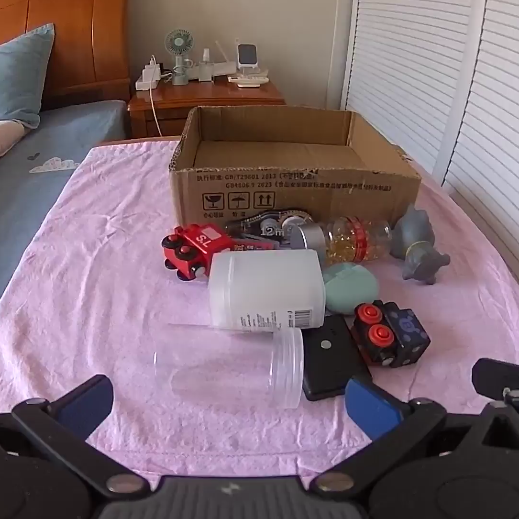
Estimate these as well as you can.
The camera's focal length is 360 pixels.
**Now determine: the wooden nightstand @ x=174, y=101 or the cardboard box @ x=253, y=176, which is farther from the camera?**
the wooden nightstand

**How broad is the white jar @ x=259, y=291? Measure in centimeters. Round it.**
8 cm

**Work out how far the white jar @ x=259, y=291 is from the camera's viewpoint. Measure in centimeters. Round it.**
25 cm

